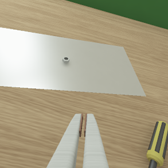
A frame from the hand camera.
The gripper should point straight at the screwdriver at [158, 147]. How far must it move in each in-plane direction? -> The offset is 0.111 metres right and 0.079 metres down.
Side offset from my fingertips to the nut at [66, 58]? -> It comes to 0.059 metres left.
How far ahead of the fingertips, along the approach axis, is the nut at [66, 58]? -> Roughly 0.190 metres.
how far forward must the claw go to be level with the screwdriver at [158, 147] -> Still 0.038 metres.
